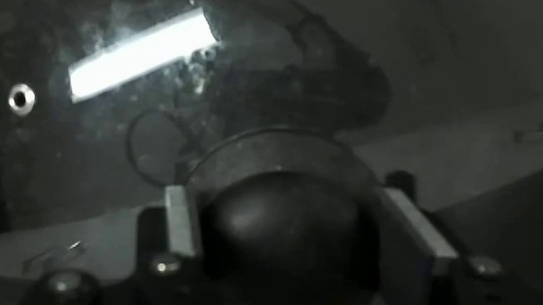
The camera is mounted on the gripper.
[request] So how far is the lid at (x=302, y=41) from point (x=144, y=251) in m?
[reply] 0.082
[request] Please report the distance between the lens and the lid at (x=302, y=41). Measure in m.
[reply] 0.190
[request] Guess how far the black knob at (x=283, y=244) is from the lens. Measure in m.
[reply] 0.151
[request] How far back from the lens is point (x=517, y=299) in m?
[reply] 0.123
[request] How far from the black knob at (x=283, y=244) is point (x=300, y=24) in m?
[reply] 0.070
